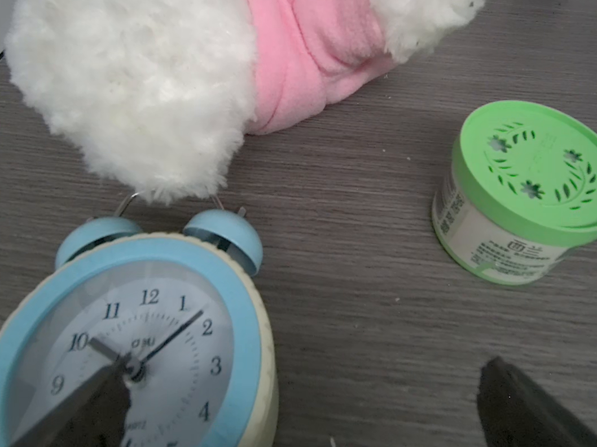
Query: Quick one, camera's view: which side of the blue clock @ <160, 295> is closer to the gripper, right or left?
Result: right
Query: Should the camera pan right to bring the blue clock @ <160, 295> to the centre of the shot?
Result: no
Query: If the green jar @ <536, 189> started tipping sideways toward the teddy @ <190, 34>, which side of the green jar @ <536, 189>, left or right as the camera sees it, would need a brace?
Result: left
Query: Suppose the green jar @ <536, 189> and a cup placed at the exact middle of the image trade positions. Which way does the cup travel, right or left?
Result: right
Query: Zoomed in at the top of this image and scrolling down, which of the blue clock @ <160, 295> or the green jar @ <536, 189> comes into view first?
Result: the green jar
